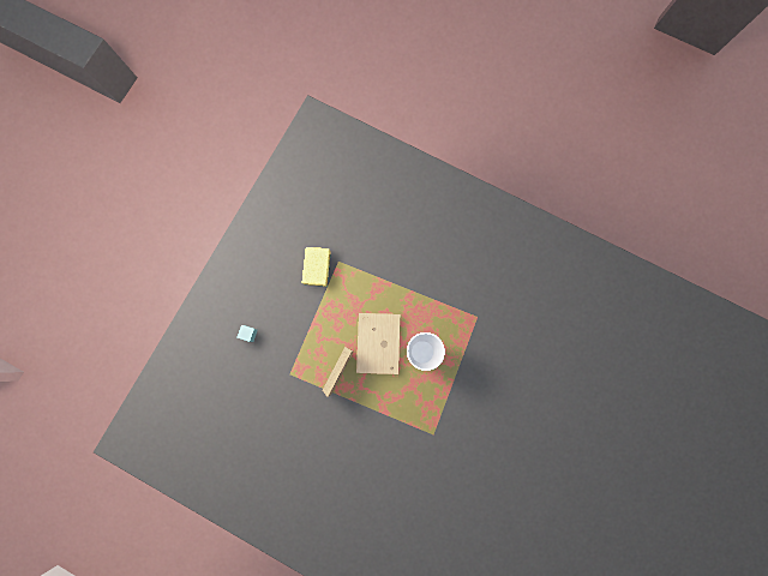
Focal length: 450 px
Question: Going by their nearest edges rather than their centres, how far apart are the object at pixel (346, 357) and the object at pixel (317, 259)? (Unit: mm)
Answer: 153

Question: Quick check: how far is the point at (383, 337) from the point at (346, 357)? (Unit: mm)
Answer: 102

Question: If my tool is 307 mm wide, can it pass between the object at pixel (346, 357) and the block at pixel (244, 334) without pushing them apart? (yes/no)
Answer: No.

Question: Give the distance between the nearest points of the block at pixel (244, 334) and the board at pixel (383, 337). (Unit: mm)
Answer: 241

